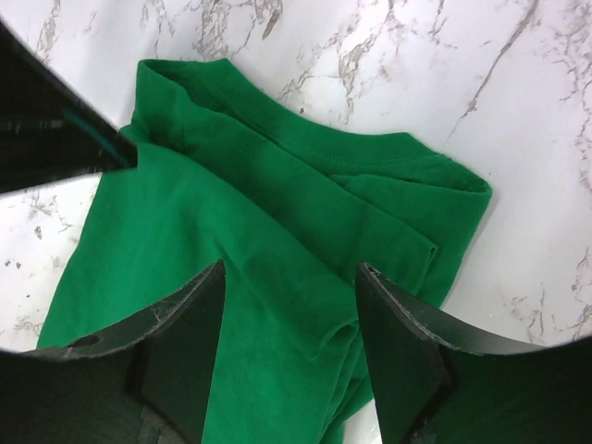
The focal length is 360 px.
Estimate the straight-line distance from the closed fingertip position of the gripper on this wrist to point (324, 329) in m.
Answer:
0.030

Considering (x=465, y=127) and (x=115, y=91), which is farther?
(x=115, y=91)

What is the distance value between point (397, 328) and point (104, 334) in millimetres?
69

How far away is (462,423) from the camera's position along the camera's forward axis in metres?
0.061

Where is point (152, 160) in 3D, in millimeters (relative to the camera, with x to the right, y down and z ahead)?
(-81, -35, 204)

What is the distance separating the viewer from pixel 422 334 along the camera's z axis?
0.256 ft

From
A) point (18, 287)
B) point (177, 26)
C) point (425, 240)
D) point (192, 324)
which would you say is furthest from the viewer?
point (18, 287)

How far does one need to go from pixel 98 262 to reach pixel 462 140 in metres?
0.227

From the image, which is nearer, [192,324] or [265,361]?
[192,324]

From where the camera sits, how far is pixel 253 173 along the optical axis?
0.211m

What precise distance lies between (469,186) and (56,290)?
0.252 meters

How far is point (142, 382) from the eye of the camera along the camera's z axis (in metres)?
0.069

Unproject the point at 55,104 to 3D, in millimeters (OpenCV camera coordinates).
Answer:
(-96, -48, 145)

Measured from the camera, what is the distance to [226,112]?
23.1cm

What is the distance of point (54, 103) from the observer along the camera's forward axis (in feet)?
0.472

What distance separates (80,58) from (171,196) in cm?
18.6

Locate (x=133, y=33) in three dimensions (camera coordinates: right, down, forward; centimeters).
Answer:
(-12.1, -14.3, 27.0)

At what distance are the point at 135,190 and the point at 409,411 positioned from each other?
7.37 inches

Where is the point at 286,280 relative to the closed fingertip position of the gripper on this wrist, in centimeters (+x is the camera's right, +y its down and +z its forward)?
(-0.2, 0.5, 1.4)

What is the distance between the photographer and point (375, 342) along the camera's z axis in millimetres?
115

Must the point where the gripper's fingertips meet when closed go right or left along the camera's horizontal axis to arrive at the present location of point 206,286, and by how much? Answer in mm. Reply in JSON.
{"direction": "left", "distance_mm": 27}

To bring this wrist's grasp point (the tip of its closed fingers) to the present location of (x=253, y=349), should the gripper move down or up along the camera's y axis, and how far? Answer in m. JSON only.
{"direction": "down", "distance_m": 0.045}

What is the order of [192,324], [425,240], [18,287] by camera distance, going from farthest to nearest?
[18,287], [425,240], [192,324]

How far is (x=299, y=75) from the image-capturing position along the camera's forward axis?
0.226 m

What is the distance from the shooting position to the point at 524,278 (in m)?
0.180

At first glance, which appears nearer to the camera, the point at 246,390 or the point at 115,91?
the point at 246,390

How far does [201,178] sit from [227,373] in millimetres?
102
